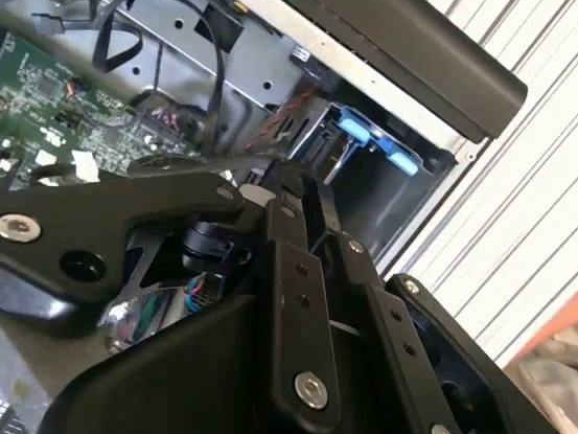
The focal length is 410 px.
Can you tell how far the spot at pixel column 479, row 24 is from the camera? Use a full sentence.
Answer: The distance between the lens and the spot at pixel column 479, row 24 is 34 cm.
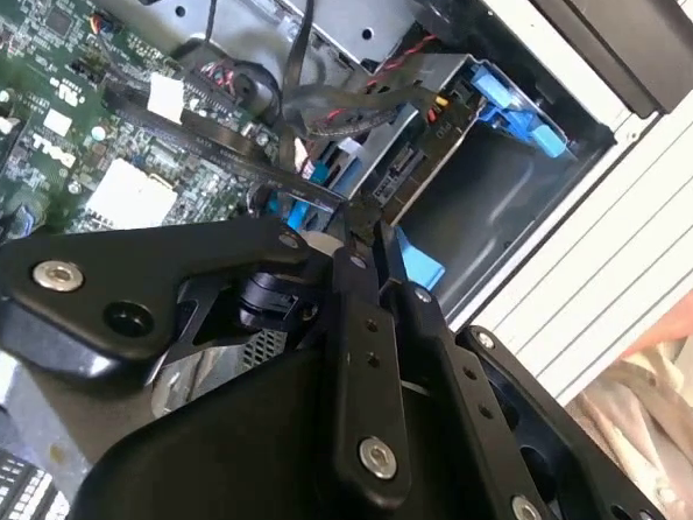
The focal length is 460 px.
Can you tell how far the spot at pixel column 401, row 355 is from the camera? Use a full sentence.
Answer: The distance between the lens and the spot at pixel column 401, row 355 is 11 cm.
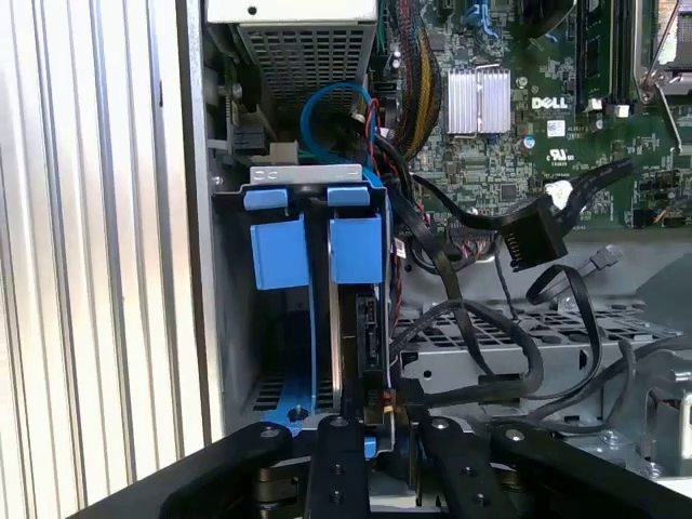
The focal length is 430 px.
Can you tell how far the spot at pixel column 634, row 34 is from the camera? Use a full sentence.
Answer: The distance between the lens and the spot at pixel column 634, row 34 is 30 cm.
